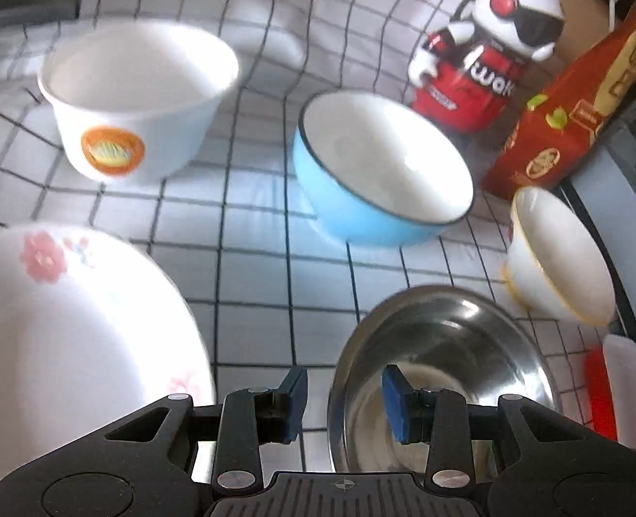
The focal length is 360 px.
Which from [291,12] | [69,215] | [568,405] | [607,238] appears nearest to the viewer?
[69,215]

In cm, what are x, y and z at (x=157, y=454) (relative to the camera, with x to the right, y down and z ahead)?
(-3.4, 3.9, 6.1)

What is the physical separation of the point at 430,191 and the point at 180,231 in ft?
0.634

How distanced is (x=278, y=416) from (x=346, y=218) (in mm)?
155

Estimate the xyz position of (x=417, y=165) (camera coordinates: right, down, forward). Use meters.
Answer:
(0.083, -0.079, 0.291)

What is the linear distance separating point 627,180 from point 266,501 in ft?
1.810

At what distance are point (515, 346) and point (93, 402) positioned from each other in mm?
263

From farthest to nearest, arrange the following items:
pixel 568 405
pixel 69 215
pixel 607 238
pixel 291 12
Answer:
pixel 607 238
pixel 291 12
pixel 568 405
pixel 69 215

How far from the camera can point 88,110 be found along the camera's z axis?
0.533 feet

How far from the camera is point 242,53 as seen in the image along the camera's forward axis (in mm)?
312

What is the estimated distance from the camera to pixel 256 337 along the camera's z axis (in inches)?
8.44

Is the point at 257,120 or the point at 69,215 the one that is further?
the point at 257,120

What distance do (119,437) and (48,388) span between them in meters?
0.132

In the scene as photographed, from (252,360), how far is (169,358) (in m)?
0.056

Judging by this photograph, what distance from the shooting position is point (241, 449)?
6.7 cm

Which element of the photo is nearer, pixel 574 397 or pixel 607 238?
pixel 574 397

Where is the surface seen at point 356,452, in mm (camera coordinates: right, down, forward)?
(20, 109, 181)

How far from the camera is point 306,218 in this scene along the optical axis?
0.916 feet

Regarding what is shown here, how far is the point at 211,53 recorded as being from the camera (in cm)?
24.7

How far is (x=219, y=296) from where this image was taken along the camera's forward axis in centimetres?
22.1

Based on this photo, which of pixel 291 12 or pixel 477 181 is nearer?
pixel 291 12

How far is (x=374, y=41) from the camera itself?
374mm

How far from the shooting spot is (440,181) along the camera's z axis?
0.276 meters
